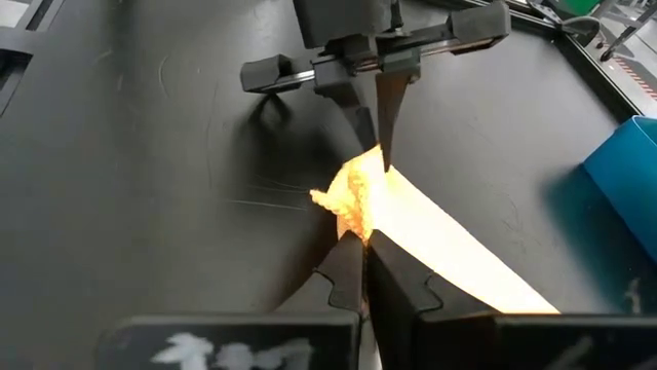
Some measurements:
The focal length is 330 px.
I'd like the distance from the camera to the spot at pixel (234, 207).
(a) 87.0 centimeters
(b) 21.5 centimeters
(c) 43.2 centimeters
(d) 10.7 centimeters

b

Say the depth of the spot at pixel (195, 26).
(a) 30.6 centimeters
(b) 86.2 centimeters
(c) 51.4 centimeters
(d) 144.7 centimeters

a

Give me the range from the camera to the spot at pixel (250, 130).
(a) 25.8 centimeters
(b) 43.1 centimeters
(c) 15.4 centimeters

a

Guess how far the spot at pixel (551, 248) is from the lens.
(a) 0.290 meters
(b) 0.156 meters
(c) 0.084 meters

a

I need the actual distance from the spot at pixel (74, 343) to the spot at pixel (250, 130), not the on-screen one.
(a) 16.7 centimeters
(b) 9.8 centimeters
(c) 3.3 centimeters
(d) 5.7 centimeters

a

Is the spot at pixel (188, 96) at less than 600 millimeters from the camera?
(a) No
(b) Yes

b

